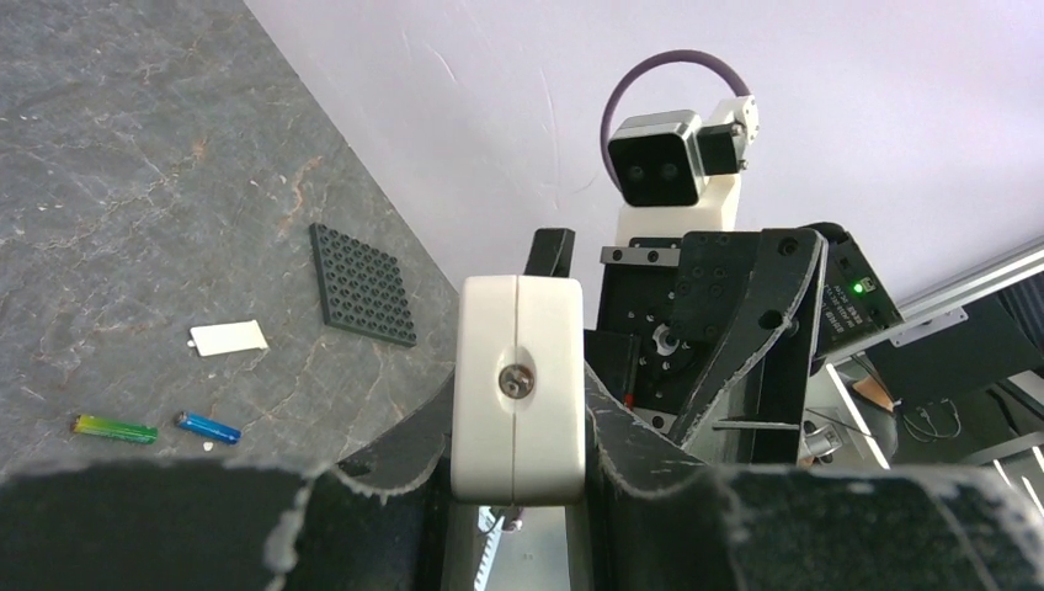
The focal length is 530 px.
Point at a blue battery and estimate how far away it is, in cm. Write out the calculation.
Location: (190, 421)
Edges: (177, 417), (238, 439)
Size in the image = sqrt((238 - 177)^2 + (439 - 417)^2) = 65 px
Physical size ≈ 4.2 cm
Depth = focal length * physical size / size in the image = 530 * 4.2 / 65 = 34.2 cm
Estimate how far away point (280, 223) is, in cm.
54.7
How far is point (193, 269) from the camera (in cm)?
43.0
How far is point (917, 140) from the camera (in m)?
0.689
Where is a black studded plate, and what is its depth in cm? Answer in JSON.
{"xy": [363, 302], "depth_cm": 58.5}
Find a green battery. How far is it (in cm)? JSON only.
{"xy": [92, 425], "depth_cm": 30.7}
